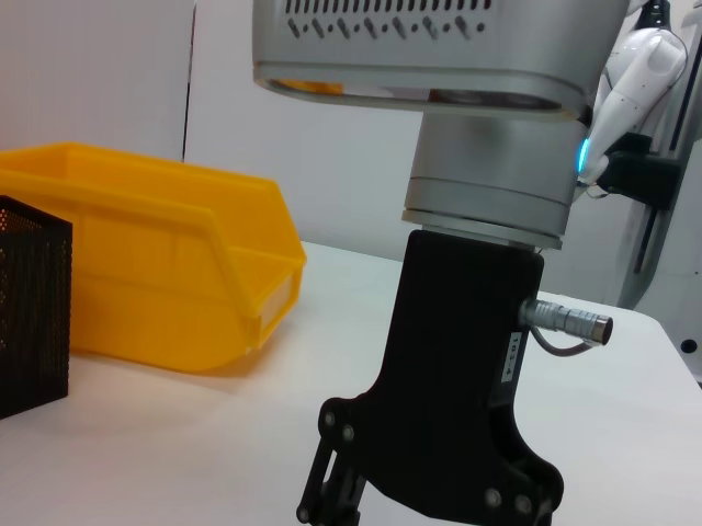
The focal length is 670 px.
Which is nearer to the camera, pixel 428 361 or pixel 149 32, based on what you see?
pixel 428 361

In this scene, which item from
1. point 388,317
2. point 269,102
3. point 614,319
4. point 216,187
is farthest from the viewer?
point 269,102

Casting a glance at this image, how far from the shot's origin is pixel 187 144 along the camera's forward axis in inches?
33.66

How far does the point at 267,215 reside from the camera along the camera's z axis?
540 mm

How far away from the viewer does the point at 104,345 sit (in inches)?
18.07

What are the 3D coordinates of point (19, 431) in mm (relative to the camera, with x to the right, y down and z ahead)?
(-178, 91, 370)

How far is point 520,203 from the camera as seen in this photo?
193 mm

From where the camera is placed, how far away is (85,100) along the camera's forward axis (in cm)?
64.0

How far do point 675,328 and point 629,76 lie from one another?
713 millimetres

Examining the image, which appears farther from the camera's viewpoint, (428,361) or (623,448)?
(623,448)

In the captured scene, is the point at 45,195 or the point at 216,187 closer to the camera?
the point at 45,195

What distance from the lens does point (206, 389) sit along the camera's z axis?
444 mm

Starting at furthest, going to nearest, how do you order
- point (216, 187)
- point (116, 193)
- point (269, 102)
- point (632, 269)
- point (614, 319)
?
point (632, 269) > point (269, 102) > point (614, 319) > point (216, 187) > point (116, 193)

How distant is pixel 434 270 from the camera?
19.9cm

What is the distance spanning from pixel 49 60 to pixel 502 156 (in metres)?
0.511

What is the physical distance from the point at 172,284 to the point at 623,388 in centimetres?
36.9

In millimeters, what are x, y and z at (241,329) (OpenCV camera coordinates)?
(-66, 42, 436)

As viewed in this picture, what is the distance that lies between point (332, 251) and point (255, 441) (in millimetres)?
435

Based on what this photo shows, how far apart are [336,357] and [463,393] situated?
0.326 meters

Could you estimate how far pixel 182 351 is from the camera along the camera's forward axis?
1.474ft

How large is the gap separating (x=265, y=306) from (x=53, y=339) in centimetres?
13.4

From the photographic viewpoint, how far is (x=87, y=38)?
24.55 inches

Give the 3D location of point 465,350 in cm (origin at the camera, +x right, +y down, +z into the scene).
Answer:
(3.6, 2.5, 19.7)
